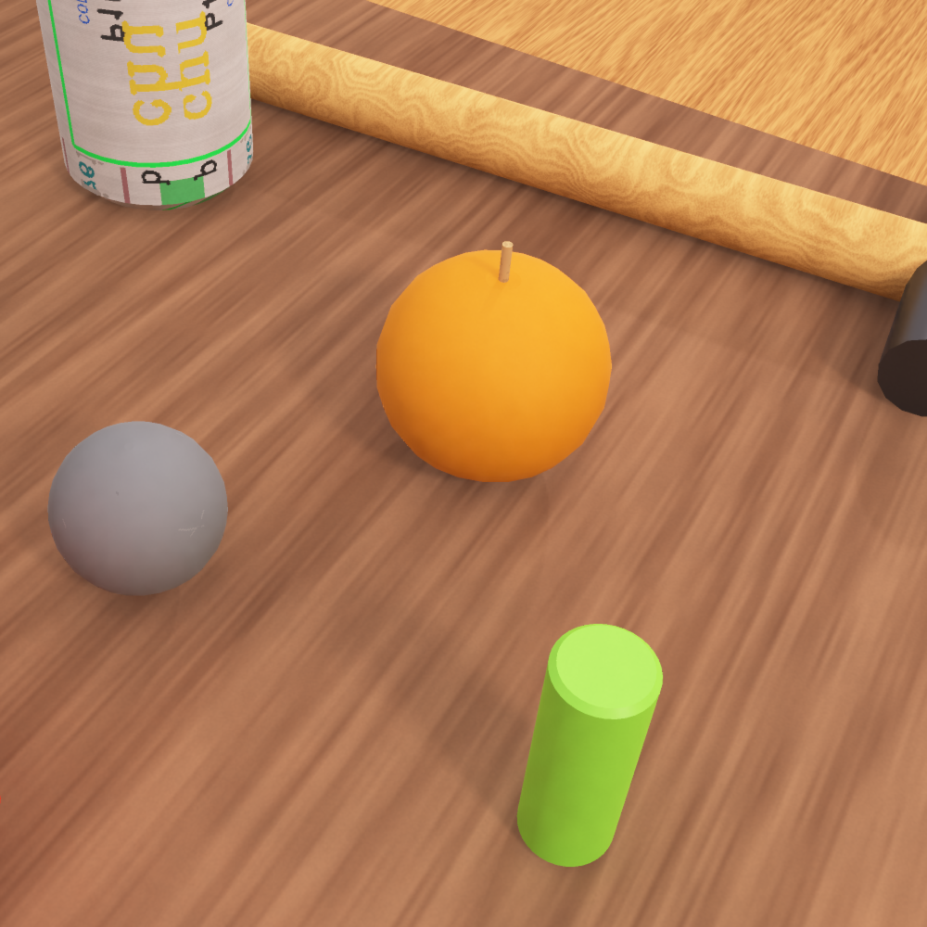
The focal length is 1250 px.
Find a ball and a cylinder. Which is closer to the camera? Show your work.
Ball: at (137, 508), depth ~ 26.6 cm
Cylinder: at (587, 742), depth ~ 21.9 cm
Comparison: 21.9 < 26.6
Closer to the camera: cylinder
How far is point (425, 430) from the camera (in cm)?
30.0
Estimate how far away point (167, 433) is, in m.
0.279
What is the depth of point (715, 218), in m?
0.395
